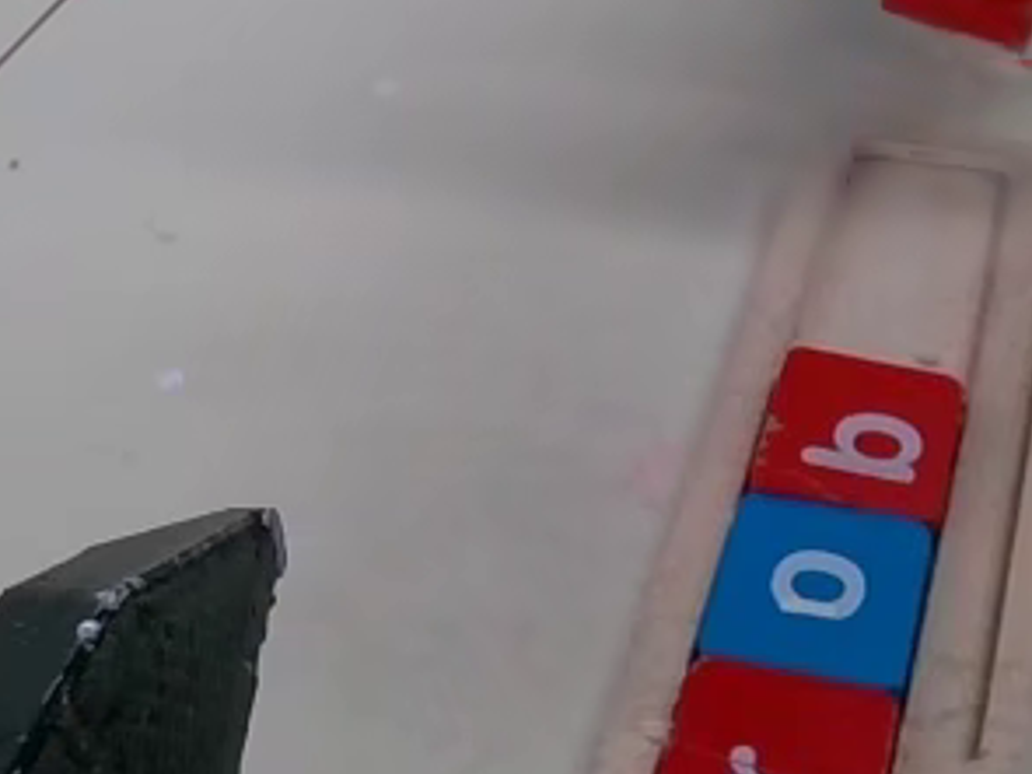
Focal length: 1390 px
From the image, the width of the blue block near (816, 590) is estimated at 3.0 cm.
The blue block near (816, 590) is at a depth of 20.3 cm.
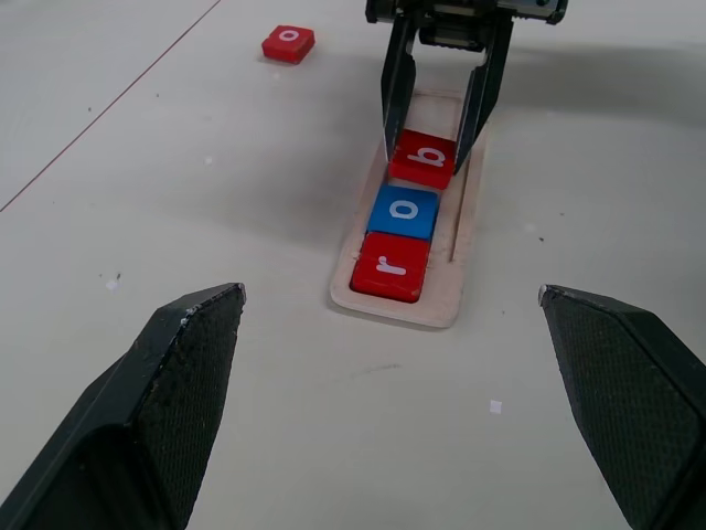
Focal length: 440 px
The blue block is at a depth of 21.1 cm.
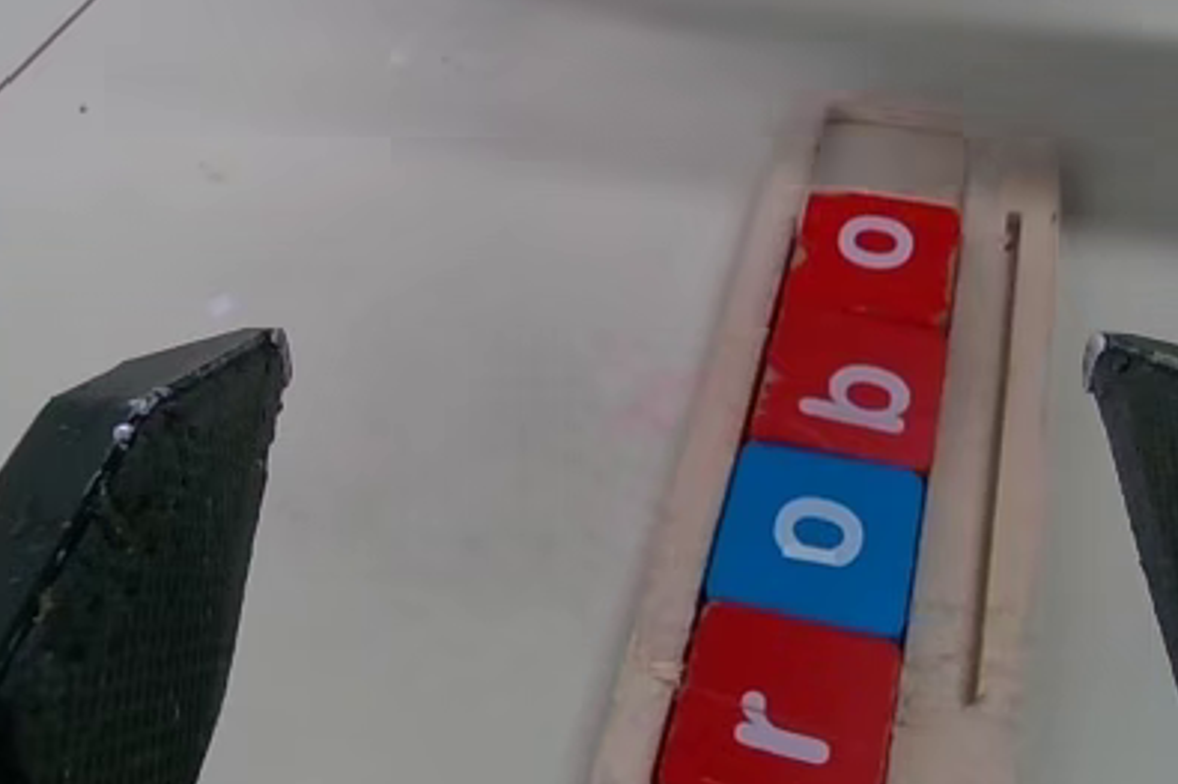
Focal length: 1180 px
The blue block near (815, 541) is at a depth of 18.3 cm.
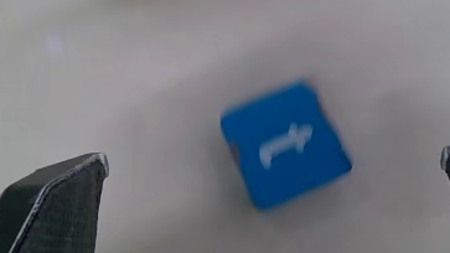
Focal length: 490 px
The blue block is at a depth of 14.3 cm.
